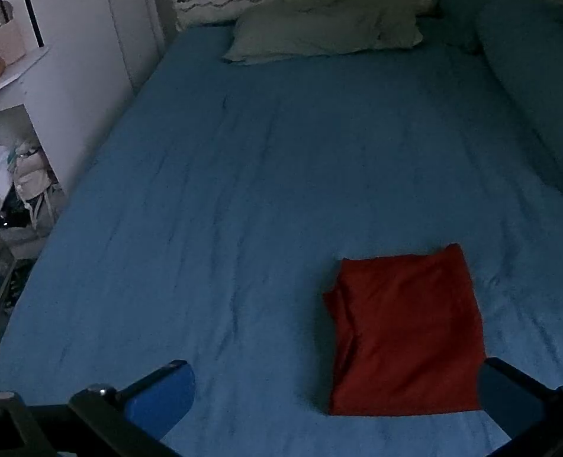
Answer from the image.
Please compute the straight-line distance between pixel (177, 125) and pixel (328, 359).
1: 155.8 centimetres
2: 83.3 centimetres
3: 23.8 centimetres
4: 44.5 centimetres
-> 2
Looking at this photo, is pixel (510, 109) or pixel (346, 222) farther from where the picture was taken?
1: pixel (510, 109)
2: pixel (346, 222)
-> 1
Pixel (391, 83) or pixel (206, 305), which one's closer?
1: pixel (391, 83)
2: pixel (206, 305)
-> 2
